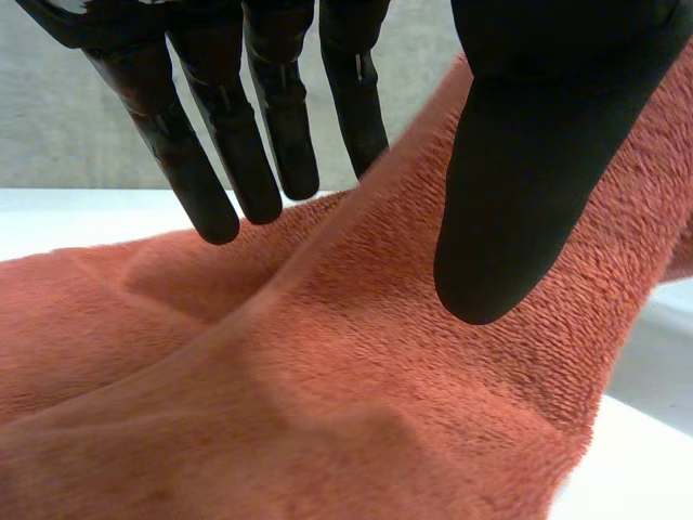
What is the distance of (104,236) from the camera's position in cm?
35.0

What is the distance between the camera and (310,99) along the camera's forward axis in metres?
0.714

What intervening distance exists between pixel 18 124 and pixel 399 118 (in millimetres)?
603

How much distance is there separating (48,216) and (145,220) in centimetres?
8.8

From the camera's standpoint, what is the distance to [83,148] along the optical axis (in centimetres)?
55.4

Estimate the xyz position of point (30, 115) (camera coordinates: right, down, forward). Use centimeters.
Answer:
(-38.6, -18.1, 51.3)

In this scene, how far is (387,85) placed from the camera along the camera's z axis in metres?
0.790

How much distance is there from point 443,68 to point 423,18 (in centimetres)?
10.3

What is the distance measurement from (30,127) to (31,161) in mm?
42

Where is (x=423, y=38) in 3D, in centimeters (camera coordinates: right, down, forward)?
(14.6, -42.9, 80.5)

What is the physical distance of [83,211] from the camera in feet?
1.421

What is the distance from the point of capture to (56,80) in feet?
1.698

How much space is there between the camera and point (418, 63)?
0.815m

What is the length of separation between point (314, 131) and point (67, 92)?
360 mm

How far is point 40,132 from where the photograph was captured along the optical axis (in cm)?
52.4

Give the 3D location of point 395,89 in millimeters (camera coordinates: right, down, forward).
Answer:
(91, -331, 804)

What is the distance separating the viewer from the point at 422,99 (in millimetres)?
849
